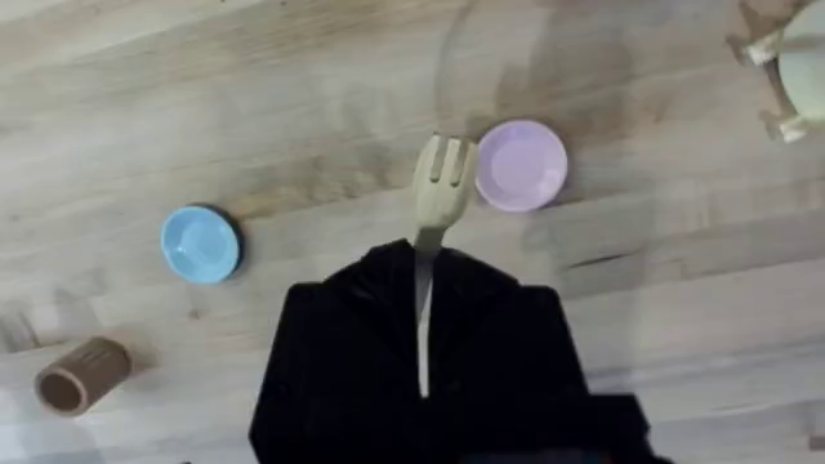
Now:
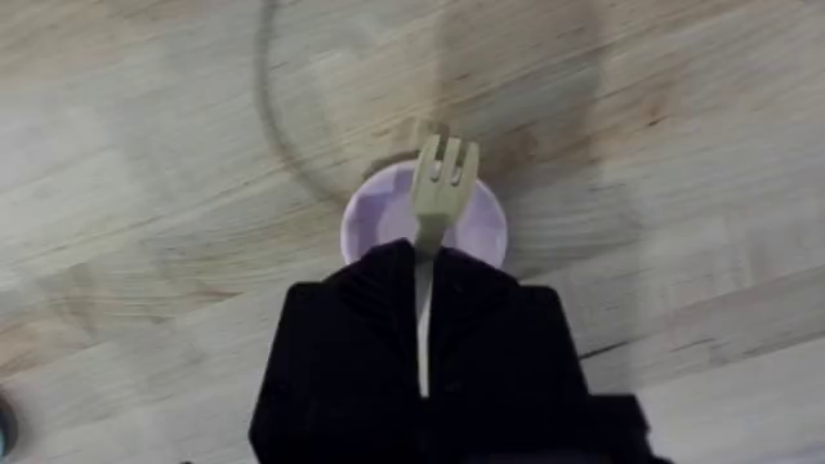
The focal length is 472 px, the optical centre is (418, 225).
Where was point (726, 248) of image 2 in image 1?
[694, 201]
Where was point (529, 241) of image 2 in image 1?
[578, 179]
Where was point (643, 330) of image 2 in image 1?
[640, 247]
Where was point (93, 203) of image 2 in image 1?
[341, 122]
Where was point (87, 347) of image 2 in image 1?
[308, 208]
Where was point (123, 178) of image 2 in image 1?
[361, 110]
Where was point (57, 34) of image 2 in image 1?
[352, 31]
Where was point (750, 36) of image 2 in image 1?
[714, 80]
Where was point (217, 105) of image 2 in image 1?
[423, 78]
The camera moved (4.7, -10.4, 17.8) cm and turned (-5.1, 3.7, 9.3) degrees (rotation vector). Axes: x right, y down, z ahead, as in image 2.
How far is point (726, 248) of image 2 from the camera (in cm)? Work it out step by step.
Same point in image 1: (694, 201)
Lens distortion: small
With the camera's turn undone = (694, 201) rotated by (5.1, -3.7, -9.3) degrees = (647, 119)
Parallax in y = 119 - 248 = -129 px
Pixels from centre = 119 - 225 = -106 px
Depth = (focal length * move down - pixels from centre * move ahead) / parallax = (472 * (-10.4) - (-106) * 17.8) / (-129) = (-4908.8 - (-1886.8)) / (-129) = -3022 / (-129) = 23.4 cm
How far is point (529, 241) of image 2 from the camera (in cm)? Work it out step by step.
Same point in image 1: (578, 179)
Lens distortion: small
With the camera's turn undone = (578, 179) rotated by (5.1, -3.7, -9.3) degrees = (534, 115)
Parallax in y = 115 - 241 = -126 px
Pixels from centre = 115 - 225 = -110 px
Depth = (focal length * move down - pixels from centre * move ahead) / parallax = (472 * (-10.4) - (-110) * 17.8) / (-126) = (-4908.8 - (-1958)) / (-126) = -2950.8 / (-126) = 23.4 cm
